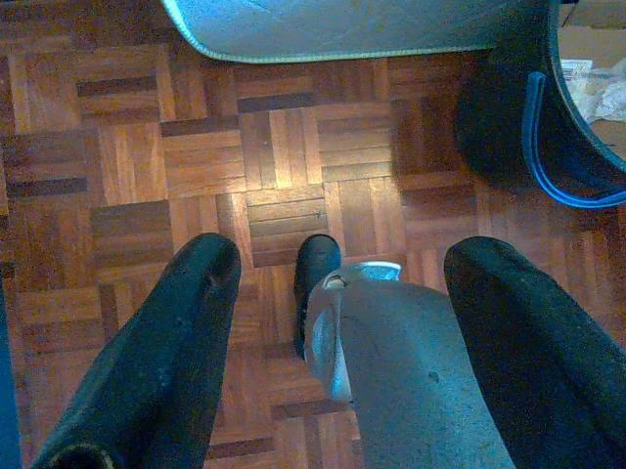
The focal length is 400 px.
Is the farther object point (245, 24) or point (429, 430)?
point (245, 24)

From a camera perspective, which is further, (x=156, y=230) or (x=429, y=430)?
(x=156, y=230)

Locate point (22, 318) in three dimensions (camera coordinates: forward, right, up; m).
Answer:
(0.607, -0.450, -0.131)

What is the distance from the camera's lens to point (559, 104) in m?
0.362

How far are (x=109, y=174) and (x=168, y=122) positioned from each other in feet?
0.400

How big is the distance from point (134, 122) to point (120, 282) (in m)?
0.249

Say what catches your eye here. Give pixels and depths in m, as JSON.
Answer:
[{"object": "brown parquet floor", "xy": [148, 165], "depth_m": 0.616}]

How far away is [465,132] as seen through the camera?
60.7 cm

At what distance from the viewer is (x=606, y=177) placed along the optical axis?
39.4 cm

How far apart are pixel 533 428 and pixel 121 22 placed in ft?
2.395

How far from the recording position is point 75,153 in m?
0.611

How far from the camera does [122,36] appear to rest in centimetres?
61.0

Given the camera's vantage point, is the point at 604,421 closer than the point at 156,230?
Yes

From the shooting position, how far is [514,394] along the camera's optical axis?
72 millimetres

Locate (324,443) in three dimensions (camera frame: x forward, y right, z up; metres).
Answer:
(0.634, 0.012, -0.336)

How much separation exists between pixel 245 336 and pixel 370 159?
13.46 inches

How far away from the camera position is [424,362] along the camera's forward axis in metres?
0.129

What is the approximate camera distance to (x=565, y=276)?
2.181ft
